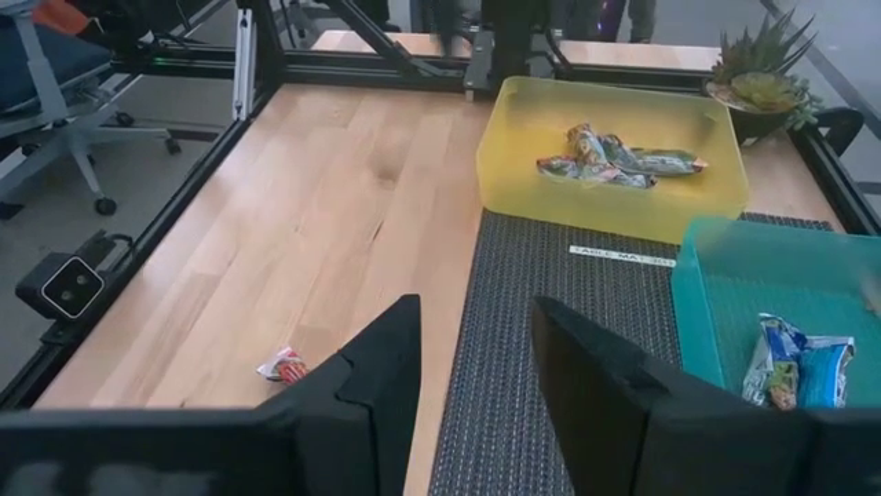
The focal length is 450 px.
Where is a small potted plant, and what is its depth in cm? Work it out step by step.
Pixel: (766, 95)
Edge pixels: (754, 37), (778, 127)
Apparent span = sqrt((778 - 754)^2 + (127 - 37)^2) = 93 px
True span ≈ 11.2 cm
Distance from the camera = focal length * true span / apparent span = 450 * 11.2 / 93 = 54.2 cm
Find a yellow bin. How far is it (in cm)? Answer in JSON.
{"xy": [665, 121], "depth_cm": 54.5}
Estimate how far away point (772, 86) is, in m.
0.508
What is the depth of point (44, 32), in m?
1.623
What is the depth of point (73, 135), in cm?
178.8
